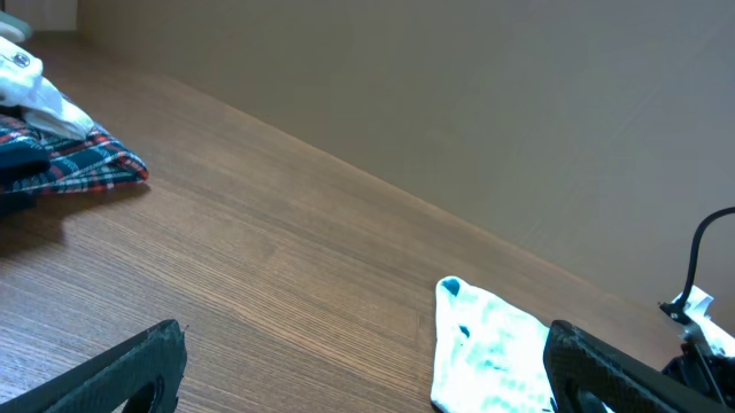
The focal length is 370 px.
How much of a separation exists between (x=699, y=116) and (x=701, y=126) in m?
0.016

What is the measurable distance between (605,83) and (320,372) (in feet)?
1.705

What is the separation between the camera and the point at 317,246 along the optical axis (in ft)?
1.338

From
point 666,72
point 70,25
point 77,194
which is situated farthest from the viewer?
point 70,25

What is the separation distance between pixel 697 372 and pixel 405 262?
29.8cm

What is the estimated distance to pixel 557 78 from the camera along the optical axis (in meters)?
0.516

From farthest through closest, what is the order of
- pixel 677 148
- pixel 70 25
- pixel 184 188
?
pixel 70 25, pixel 677 148, pixel 184 188

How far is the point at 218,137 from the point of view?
0.511 m

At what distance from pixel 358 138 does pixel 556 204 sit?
1.107ft

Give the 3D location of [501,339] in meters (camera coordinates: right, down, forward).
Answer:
(0.146, 0.145, 0.410)

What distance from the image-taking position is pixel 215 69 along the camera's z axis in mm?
594

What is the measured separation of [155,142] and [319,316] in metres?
0.290

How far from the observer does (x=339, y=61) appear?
0.557 metres

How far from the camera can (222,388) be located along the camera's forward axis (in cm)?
24.0

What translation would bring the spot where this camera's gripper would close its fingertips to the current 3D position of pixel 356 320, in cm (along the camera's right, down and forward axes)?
(-1.0, 7.0, 24.5)

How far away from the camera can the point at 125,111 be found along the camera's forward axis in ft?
1.513

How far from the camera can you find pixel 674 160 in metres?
0.537

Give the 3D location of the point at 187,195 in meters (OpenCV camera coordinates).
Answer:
(-0.187, -0.012, 0.383)

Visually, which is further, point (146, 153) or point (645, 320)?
point (645, 320)

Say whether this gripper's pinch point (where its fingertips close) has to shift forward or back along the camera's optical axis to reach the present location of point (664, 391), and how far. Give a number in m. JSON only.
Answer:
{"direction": "back", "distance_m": 0.035}

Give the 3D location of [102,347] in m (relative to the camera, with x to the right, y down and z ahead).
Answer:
(-0.165, 0.087, 0.229)

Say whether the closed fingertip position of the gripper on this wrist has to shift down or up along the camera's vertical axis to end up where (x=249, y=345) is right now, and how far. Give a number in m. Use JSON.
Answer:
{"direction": "down", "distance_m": 0.068}

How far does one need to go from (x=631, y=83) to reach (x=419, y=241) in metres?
0.360

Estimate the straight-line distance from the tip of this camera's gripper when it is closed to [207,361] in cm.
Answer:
20.2

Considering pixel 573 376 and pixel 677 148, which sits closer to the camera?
pixel 573 376

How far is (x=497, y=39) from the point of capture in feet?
1.663

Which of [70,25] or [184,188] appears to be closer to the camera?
[184,188]
